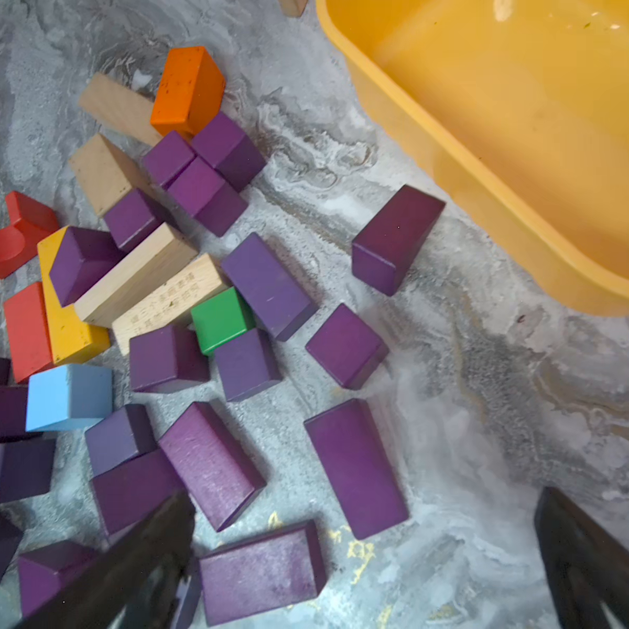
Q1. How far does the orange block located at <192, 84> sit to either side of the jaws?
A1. I'd say 11.6 centimetres left.

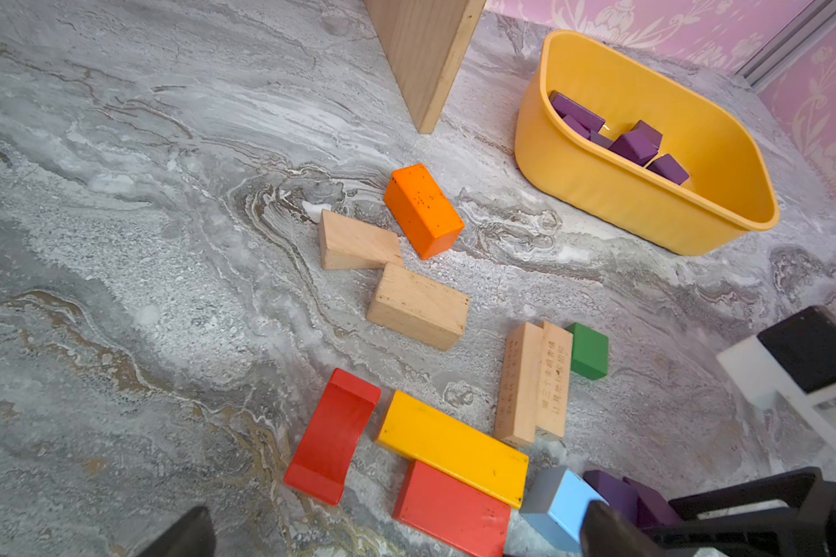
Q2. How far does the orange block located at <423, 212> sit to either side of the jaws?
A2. I'd say 1.7 centimetres right.

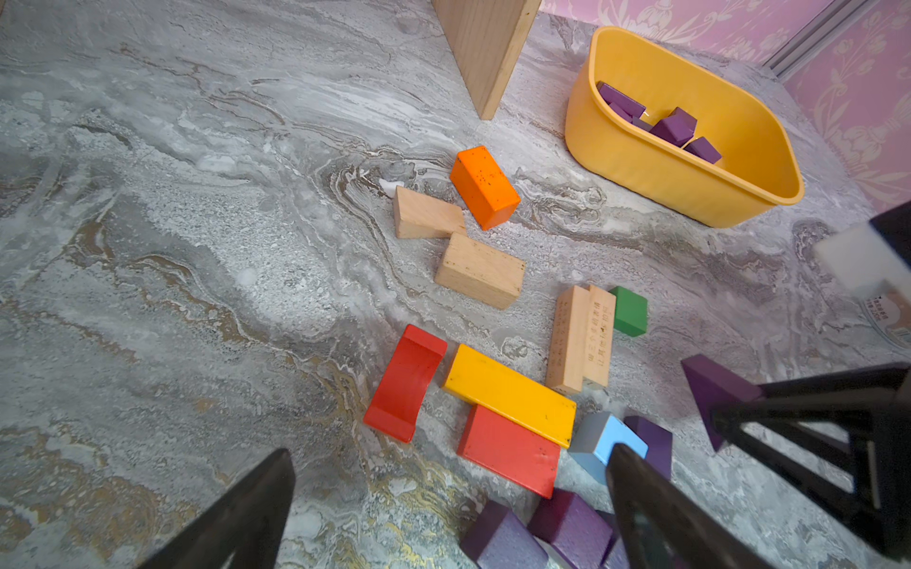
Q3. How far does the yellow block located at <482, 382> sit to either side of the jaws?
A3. I'd say 2.0 centimetres right.

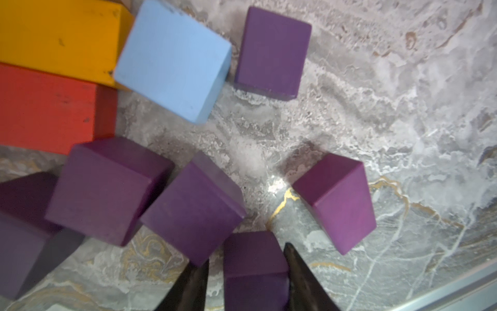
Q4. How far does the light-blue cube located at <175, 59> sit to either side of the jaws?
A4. I'd say 2.4 centimetres left.

